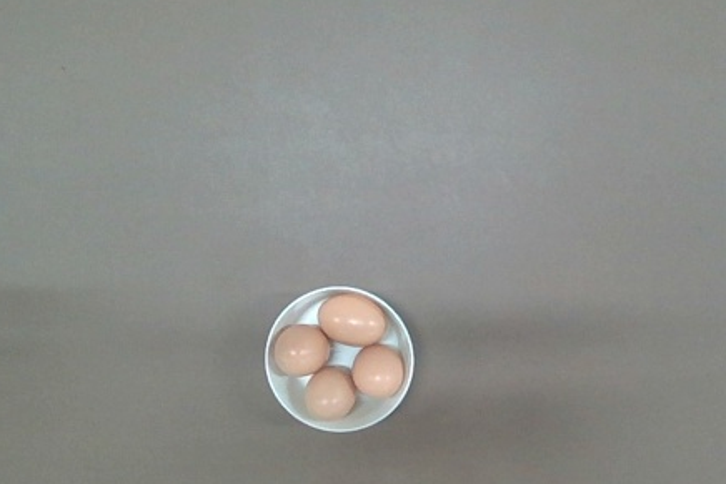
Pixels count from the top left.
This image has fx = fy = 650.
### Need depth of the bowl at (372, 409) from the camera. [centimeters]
53.6 centimeters

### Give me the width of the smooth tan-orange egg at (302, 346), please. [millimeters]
43 millimeters

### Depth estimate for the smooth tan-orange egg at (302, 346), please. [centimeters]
51.2 centimeters

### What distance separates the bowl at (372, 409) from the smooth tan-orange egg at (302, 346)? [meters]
0.080 meters

